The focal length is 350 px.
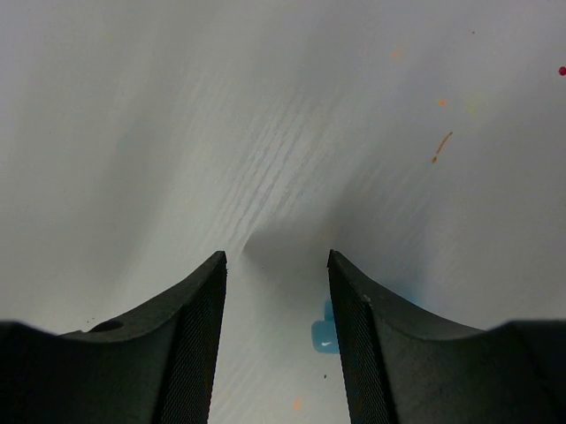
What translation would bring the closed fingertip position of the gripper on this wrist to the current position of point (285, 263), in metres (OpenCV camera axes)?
(0.004, 0.003, 0.010)

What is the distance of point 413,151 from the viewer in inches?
5.38

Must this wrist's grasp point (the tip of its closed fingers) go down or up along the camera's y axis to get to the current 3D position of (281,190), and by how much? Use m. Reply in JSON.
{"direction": "up", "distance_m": 0.031}

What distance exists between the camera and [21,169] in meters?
0.194

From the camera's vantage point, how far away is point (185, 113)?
0.527 feet

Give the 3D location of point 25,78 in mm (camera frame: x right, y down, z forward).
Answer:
(-137, -72, 183)

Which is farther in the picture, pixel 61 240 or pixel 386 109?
pixel 61 240

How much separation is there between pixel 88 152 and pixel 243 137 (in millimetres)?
87

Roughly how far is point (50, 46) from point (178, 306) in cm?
16.7

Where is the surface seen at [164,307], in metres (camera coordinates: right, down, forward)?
(-0.030, 0.025, 0.089)

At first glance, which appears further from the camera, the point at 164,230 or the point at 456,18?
the point at 164,230

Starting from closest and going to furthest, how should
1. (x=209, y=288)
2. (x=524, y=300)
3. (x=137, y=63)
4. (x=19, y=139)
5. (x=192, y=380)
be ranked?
(x=192, y=380) < (x=209, y=288) < (x=524, y=300) < (x=137, y=63) < (x=19, y=139)

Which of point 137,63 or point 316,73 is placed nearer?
point 316,73

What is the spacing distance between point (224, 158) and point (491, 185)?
0.365 feet

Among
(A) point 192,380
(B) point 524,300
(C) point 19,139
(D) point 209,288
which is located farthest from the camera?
(C) point 19,139

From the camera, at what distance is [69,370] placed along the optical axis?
45 millimetres

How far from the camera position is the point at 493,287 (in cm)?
13.7

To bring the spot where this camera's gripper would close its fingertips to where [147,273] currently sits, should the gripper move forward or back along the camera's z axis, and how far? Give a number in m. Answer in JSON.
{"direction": "forward", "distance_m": 0.033}

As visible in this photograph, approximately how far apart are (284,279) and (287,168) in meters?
0.051

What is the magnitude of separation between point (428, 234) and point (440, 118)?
46 mm

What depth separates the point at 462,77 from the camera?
0.128 metres

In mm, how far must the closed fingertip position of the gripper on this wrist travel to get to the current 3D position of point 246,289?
29

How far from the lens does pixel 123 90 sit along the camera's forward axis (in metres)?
0.168

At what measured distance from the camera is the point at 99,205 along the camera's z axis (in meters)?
0.183

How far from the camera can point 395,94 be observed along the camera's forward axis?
13.5 centimetres

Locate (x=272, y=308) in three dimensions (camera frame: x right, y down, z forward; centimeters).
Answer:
(-0.4, 4.6, 16.5)

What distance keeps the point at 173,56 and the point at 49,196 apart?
0.108 meters
